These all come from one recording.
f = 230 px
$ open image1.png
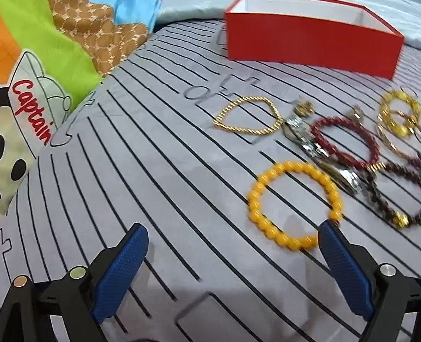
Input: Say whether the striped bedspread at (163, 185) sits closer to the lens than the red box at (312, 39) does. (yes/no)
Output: Yes.
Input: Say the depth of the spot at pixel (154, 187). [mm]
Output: 165 mm.
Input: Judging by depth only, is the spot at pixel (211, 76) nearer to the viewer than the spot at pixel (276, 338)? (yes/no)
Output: No.
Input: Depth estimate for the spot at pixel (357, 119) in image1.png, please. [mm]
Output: 176 mm.
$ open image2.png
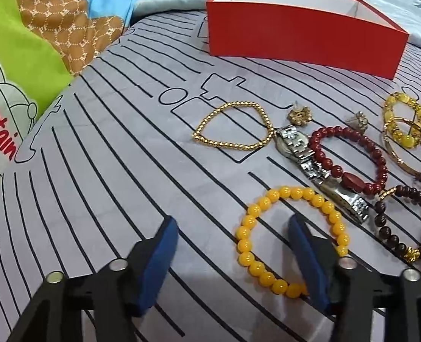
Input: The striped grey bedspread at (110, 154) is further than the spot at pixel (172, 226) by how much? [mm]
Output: 49 mm.
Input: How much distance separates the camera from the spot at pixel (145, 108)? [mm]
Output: 188 mm.
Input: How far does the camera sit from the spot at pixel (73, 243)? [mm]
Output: 123 mm.
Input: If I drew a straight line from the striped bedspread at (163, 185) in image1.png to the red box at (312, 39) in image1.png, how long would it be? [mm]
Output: 226 mm.
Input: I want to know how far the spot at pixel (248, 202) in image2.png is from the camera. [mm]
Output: 133 mm.
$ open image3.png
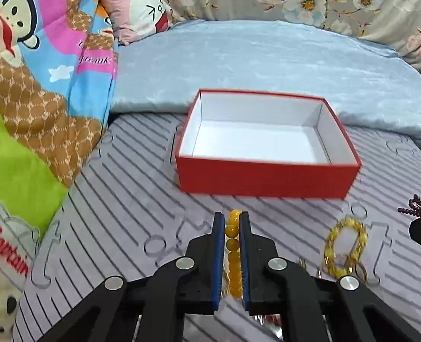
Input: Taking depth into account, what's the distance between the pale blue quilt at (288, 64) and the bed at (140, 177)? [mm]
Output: 506 mm.
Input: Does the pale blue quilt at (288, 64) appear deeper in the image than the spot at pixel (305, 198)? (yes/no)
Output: Yes.
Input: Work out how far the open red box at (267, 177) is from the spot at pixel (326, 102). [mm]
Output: 206 mm.
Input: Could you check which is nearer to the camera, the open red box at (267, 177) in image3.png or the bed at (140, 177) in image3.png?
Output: The open red box.
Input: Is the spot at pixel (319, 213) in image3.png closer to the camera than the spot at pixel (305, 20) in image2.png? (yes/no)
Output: No.
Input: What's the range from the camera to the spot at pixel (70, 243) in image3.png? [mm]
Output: 243 mm.
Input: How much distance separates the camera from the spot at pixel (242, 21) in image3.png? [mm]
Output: 941 mm.
